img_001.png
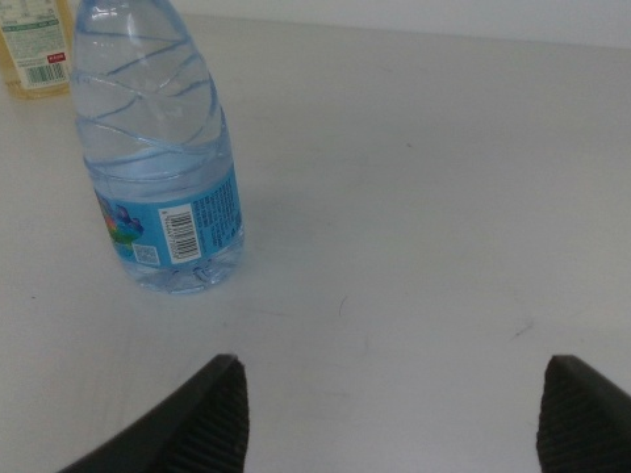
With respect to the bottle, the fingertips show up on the right side of the frame.
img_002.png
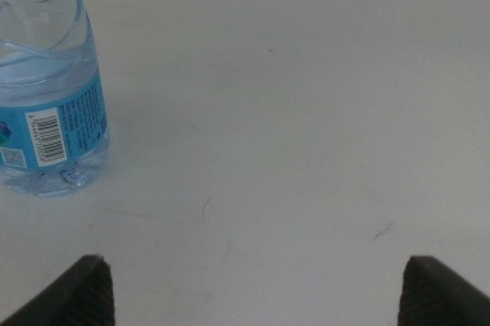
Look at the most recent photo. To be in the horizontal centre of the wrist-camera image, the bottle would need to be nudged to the right.
